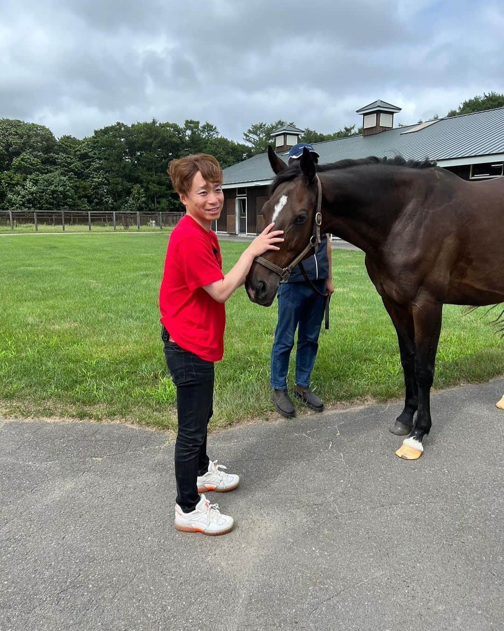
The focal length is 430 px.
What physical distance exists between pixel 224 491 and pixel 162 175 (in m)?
58.8

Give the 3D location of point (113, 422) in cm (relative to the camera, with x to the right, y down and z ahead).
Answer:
(-111, 86, 341)

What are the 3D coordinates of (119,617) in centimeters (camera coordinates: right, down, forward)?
(-53, 122, 171)

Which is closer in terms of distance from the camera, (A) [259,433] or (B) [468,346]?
(A) [259,433]

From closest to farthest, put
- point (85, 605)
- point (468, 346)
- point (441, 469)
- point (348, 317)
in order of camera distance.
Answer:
point (85, 605) < point (441, 469) < point (468, 346) < point (348, 317)

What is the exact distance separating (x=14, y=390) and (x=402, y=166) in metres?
3.75

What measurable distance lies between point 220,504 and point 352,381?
2.10 metres

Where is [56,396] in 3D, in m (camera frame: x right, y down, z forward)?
(-1.73, 0.71, 3.76)

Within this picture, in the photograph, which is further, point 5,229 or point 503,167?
point 5,229

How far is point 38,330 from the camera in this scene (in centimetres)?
571

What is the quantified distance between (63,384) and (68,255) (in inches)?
475

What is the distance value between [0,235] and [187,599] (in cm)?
2842

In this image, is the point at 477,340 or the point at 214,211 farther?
the point at 477,340

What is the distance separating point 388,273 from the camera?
2928mm

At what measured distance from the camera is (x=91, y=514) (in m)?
2.32

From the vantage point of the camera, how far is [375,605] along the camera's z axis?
1760 millimetres

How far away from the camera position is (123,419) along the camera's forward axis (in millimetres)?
3453

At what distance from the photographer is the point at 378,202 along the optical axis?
280 cm

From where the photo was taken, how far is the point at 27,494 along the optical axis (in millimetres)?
2500

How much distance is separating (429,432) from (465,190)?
5.93 feet

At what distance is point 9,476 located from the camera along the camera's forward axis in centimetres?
267

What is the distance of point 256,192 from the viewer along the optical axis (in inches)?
1023

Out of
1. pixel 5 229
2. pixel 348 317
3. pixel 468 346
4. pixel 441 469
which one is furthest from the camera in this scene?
pixel 5 229
